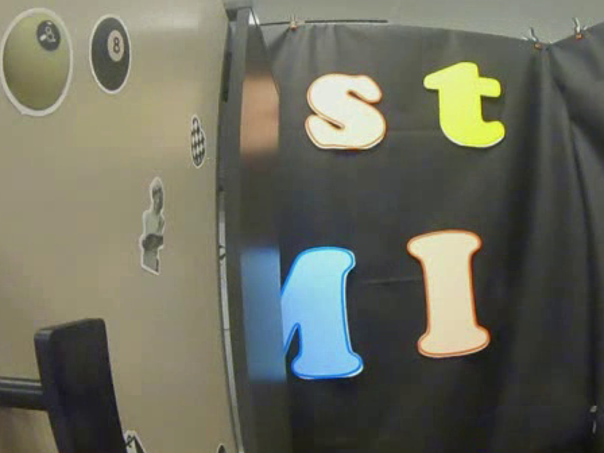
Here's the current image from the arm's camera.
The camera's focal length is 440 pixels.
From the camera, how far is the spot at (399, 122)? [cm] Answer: 94.8 cm
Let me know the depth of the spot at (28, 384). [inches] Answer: 4.3 in
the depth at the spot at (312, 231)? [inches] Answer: 34.4 in
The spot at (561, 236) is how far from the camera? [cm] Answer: 83.6 cm
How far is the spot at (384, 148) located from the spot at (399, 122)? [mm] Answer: 90 mm
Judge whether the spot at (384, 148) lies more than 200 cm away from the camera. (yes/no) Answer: no
